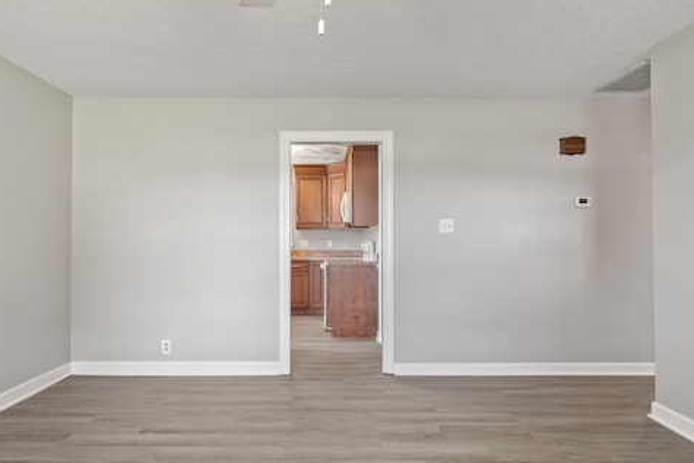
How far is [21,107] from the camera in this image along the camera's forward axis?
3.22 meters

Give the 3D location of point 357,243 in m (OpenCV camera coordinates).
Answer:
(0.16, 0.20, 7.67)

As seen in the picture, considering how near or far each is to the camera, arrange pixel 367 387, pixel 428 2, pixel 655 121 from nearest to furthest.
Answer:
pixel 428 2
pixel 655 121
pixel 367 387

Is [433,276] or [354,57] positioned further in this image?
[433,276]

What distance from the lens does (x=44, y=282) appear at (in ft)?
11.4

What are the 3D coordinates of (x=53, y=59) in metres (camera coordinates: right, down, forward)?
(-2.00, -1.17, 3.07)

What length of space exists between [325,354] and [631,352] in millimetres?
2762

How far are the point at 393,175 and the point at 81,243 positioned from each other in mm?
2743

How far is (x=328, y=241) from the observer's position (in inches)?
303

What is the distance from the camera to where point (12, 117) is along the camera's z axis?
3.13 meters

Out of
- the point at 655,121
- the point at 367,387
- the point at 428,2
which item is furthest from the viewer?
the point at 367,387

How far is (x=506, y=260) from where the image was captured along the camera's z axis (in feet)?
13.1

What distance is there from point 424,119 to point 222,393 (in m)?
2.79

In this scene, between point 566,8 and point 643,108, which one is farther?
point 643,108

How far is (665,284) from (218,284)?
326cm

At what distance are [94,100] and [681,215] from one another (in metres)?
4.44

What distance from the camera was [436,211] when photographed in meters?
4.00

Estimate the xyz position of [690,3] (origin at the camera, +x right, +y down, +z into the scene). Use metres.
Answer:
(1.80, -1.20, 2.50)

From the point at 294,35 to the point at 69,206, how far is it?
8.18ft

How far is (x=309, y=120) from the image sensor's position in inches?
157

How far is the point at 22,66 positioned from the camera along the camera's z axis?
126 inches

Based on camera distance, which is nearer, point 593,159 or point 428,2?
point 428,2

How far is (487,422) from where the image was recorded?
9.54ft
